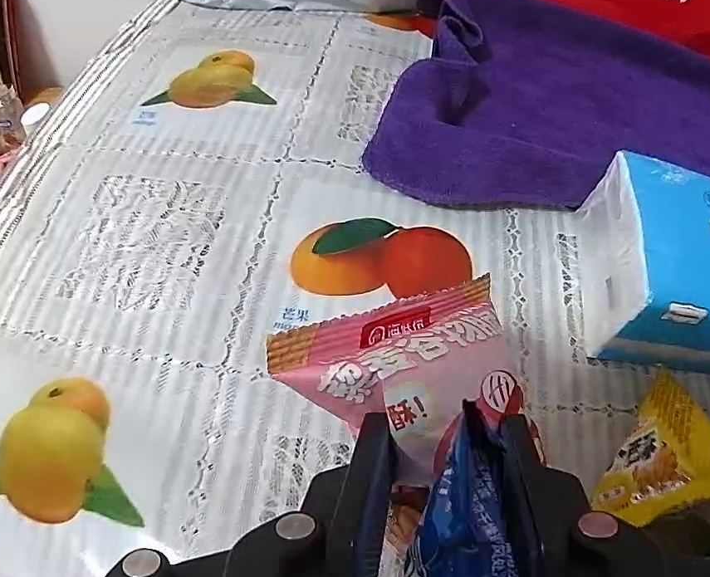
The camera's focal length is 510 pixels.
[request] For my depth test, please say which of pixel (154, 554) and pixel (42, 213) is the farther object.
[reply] Of pixel (154, 554) and pixel (42, 213), the one sitting further away is pixel (42, 213).
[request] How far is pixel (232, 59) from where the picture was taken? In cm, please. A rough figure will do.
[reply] Pixel (232, 59) has a depth from the camera of 32 cm.
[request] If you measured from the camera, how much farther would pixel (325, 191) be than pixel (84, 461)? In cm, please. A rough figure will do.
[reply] Subtracting the depth of pixel (84, 461) from that of pixel (325, 191) gives 8 cm.
